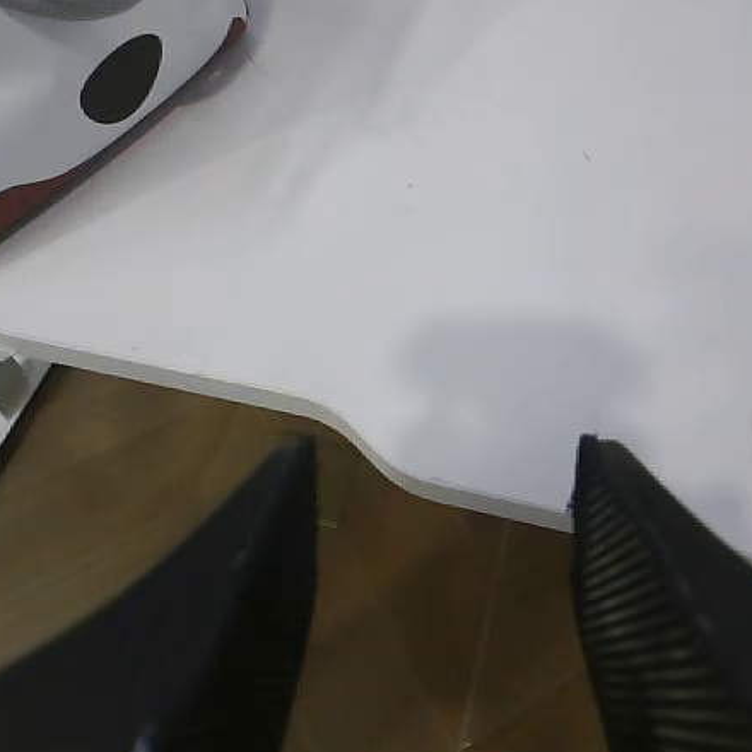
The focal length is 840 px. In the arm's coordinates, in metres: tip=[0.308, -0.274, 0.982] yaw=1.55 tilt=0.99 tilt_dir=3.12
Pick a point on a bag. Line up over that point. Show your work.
Bag: at (41, 50)
Going straight down, the gripper lands at: (433, 702)
Offset right in the picture ≈ -0.165 m
Offset up in the picture ≈ 0.248 m
Picture right, in the arm's axes = (cos(yaw), sin(yaw)) = (cos(1.55), sin(1.55)) = (0.021, 1.000)
Picture up, in the arm's axes = (-sin(yaw), cos(yaw)) = (-1.000, 0.021)
Move = offset right × picture right + offset up × picture up = -0.165 × (0.021, 1.000) + 0.248 × (-1.000, 0.021) = (-0.251, -0.160) m
Target = tip + move = (0.308, -0.274) + (-0.251, -0.160) = (0.057, -0.434) m
Length of the move = √((-0.251)² + (-0.160)²) = 0.298 m
Lined up already (within 0.02 m)? 0.298 ≥ 0.02, so no
